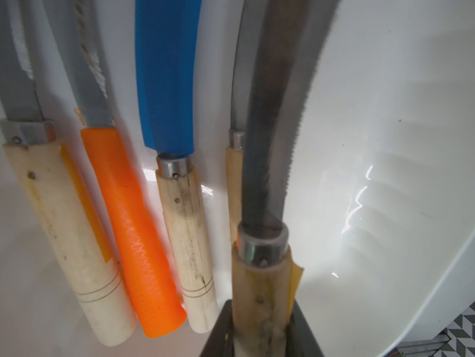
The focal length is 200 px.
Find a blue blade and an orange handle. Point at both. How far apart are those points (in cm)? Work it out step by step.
Blue blade: at (166, 19), depth ≈ 8.5 cm
Orange handle: at (154, 298), depth ≈ 14.2 cm
Offset across the image ≈ 14.4 cm
Depth offset = 14.2 - 8.5 = 5.7 cm
Distance = √(offset across the image² + depth offset²) = √(14.4² + 5.7²) = 15.5 cm
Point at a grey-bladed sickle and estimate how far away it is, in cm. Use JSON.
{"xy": [88, 91], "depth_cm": 9.2}
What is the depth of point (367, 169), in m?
0.156
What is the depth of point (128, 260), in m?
0.125
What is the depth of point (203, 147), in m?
0.120
